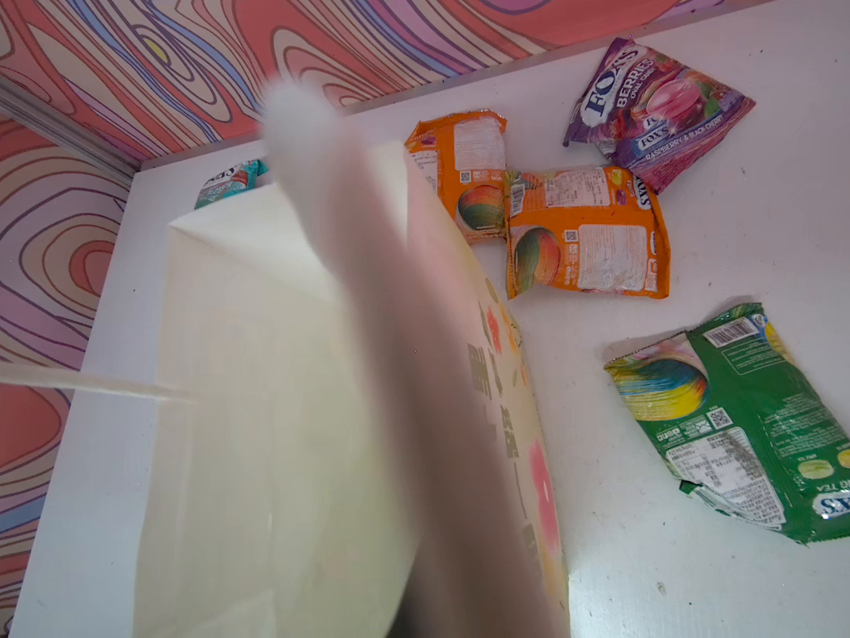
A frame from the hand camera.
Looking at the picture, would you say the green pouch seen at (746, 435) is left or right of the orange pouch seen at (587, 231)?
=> right
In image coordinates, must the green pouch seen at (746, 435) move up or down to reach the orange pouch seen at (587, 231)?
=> up
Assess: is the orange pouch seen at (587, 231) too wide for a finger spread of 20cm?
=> no
